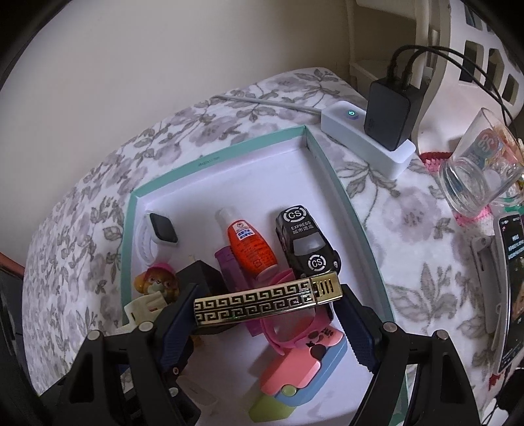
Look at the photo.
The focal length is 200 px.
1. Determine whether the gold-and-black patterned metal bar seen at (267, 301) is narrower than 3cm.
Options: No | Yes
Yes
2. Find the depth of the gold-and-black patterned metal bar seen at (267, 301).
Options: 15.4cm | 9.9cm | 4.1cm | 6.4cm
9.9cm
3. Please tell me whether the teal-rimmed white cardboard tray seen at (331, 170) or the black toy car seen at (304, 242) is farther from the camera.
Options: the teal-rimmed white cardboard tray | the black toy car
the teal-rimmed white cardboard tray
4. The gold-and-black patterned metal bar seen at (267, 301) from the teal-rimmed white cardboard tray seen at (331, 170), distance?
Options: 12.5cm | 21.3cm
12.5cm
